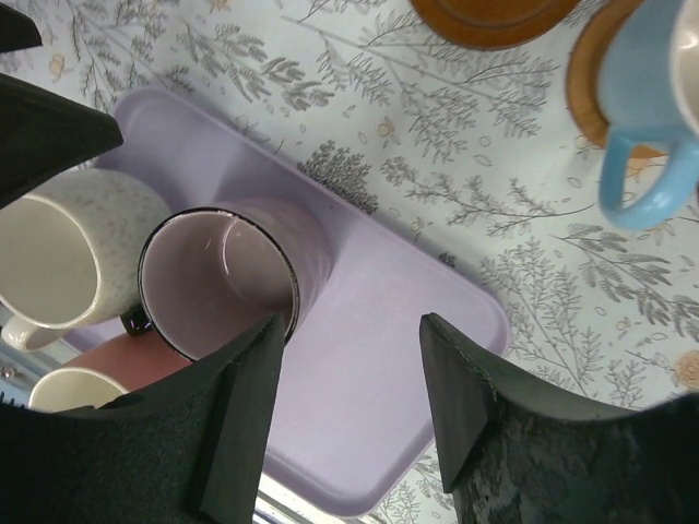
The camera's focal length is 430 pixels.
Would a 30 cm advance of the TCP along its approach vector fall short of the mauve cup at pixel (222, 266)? nope
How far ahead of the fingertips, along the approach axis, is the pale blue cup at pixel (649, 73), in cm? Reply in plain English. Moving straight along its axis, the tool tip reaches the level of the pale blue cup at pixel (649, 73) after 7.3 cm.
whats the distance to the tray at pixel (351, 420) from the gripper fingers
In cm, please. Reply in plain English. The gap from the gripper tips to the tray at pixel (351, 420) is around 20.1 cm.
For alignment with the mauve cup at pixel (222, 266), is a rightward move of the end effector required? nope
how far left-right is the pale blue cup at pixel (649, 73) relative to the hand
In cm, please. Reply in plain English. Laterally, the pale blue cup at pixel (649, 73) lies away from the gripper tips by 10.9 cm to the right.
